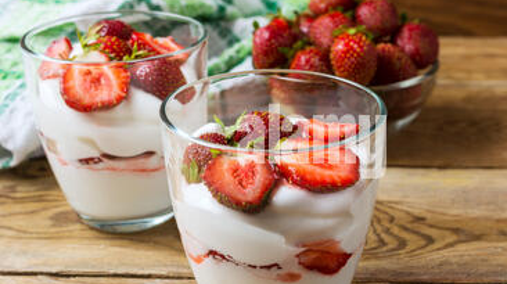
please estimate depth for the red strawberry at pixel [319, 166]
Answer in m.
It's roughly 0.436 m from the lens.
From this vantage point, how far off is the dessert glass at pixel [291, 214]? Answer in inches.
Maybe 17.2 in.
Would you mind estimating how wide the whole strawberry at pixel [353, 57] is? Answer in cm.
Somewhere near 2.5 cm.
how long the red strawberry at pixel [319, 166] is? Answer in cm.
Around 3.0 cm long.
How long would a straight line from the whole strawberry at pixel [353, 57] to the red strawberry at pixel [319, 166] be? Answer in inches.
They're about 6.6 in apart.
